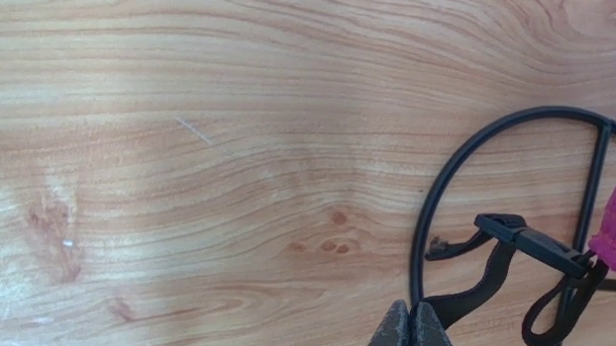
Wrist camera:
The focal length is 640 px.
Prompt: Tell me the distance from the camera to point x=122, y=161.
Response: 22.0 cm

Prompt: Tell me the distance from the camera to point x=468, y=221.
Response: 24.6 cm

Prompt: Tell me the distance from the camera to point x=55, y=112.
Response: 21.8 cm

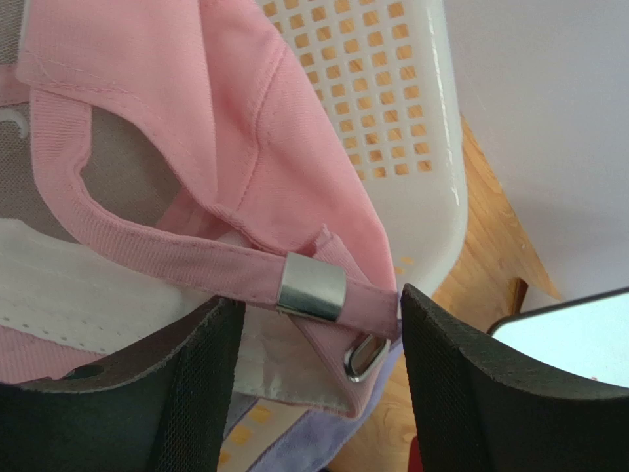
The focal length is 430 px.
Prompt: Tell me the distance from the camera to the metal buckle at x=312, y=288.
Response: 12.8 cm

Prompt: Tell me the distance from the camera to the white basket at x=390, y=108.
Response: 24.0 cm

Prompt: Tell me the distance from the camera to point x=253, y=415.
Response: 15.8 cm

